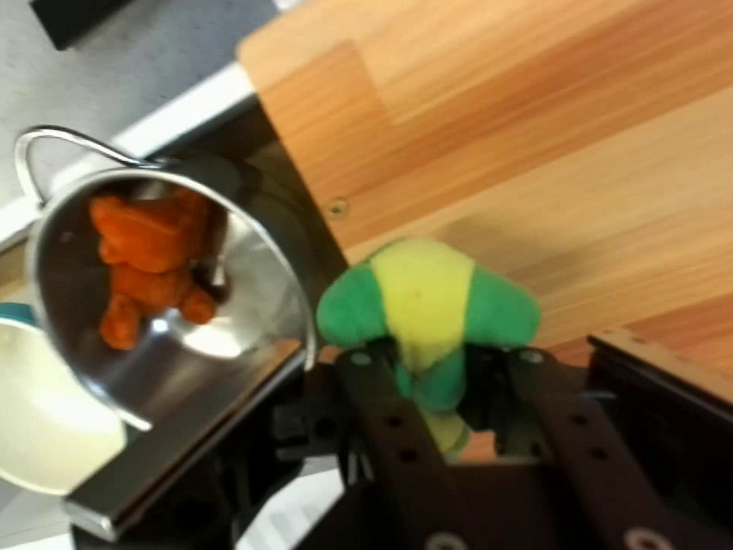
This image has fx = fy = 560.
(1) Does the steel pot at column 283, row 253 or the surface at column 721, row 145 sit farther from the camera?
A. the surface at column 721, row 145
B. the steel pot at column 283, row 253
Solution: B
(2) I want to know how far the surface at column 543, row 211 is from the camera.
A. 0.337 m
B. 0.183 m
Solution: B
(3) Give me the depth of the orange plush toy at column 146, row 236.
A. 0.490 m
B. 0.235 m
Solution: B
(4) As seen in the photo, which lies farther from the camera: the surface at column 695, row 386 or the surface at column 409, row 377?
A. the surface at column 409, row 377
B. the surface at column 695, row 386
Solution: A
